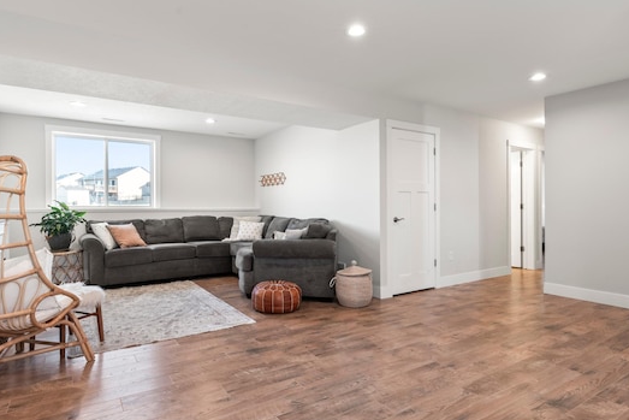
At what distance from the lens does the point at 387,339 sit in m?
2.96

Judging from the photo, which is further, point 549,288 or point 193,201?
point 193,201

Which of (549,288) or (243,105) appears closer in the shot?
(243,105)

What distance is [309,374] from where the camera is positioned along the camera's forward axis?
230 centimetres

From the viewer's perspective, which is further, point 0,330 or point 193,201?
point 193,201

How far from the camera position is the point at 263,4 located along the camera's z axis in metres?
2.31

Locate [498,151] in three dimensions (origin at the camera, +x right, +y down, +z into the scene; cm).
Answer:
(284, -92, 571)

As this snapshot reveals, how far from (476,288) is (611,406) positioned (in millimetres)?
2906

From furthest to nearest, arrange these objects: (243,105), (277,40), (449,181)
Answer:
(449,181) > (243,105) > (277,40)

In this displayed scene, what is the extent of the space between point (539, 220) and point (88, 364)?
6662 millimetres

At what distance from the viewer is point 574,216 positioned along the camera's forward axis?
440 centimetres

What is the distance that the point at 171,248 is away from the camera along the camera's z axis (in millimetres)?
5196

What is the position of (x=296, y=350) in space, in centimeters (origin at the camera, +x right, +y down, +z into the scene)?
(-14, 105, 270)

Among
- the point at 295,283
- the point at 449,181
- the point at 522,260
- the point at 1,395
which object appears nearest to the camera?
the point at 1,395

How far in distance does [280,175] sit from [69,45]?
13.6ft

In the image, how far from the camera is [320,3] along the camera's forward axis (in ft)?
7.58

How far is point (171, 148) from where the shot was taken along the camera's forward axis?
6434 millimetres

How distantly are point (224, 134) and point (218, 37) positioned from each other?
13.5 ft

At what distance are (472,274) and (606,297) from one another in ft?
4.98

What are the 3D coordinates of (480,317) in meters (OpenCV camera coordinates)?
(1.60, 1.04, 3.60)

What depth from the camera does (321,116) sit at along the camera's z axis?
4.04m

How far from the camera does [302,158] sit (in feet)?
19.0

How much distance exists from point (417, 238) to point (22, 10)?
14.6 feet
